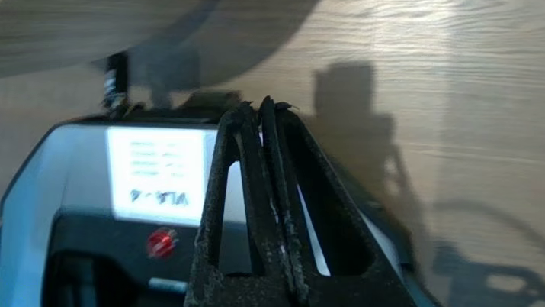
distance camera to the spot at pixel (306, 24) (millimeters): 711
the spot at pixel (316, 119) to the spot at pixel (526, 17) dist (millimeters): 292
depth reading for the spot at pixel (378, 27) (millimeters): 694
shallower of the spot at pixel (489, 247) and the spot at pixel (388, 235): spot at pixel (388, 235)
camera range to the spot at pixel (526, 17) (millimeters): 660
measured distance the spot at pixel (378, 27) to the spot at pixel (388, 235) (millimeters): 320
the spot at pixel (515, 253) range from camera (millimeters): 738
